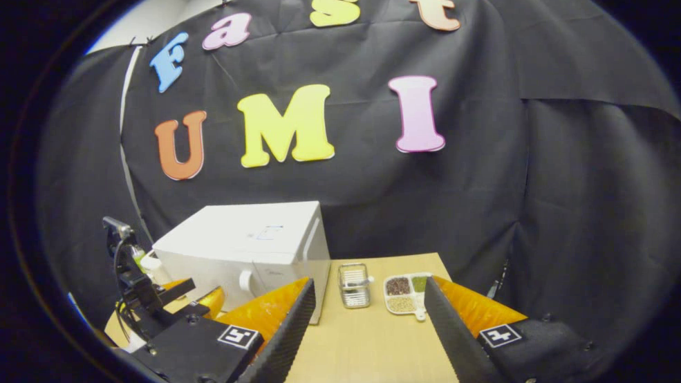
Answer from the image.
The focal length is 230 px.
Is pixel 473,311 nearer the camera than pixel 192,171, or is it the reverse? Reply in plain English.
Pixel 473,311 is closest.
For pixel 462,46 and pixel 305,263, which is farther from the camera? Reply in plain English.
Farther: pixel 462,46
At what distance from the camera does the divided food tray at 406,293 appear? Reply in plain English.
Estimated at 0.501 meters.
Compare the depth of the small metal rack at 355,285 and pixel 407,343. Which is farther? Reply in plain English.
The small metal rack at 355,285 is the more distant one.
Could you estimate how far pixel 328,324 is from the camera? Reply in plain English.
Looks like 0.450 meters.
What distance separates pixel 337,230 from the camera? Reply in plain English.
That's 0.806 meters.
What is the direct line distance between the small metal rack at 355,285 and the divided food tray at 406,293? Reply in plain English.
Approximately 0.140 meters.
